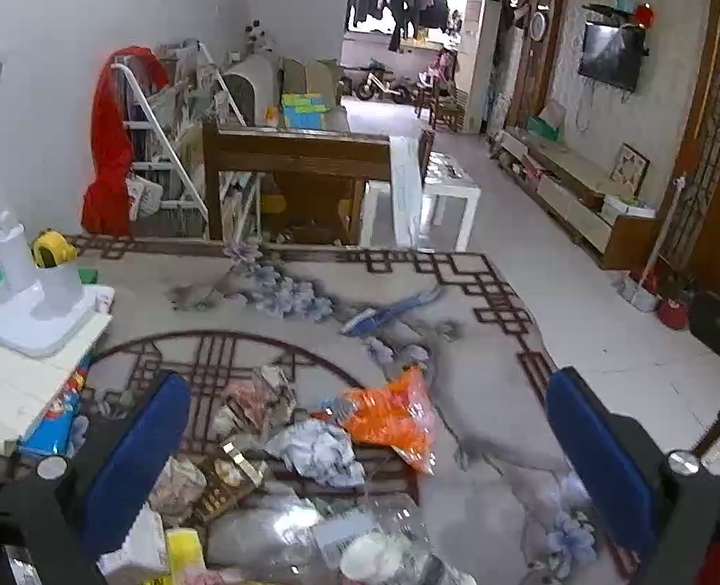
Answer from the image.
(1) The spot at pixel [193, 456] from the patterned table at [487, 443], distance? A rough figure will do.
Solution: 316 millimetres.
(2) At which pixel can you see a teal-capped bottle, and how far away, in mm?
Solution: Not in this picture.
